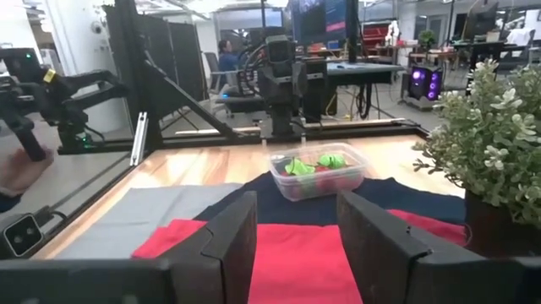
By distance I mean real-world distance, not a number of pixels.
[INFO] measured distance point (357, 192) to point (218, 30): 4046 millimeters
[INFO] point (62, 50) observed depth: 3217 millimeters
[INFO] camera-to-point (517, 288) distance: 37 millimeters
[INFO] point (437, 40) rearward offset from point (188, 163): 3536 millimeters
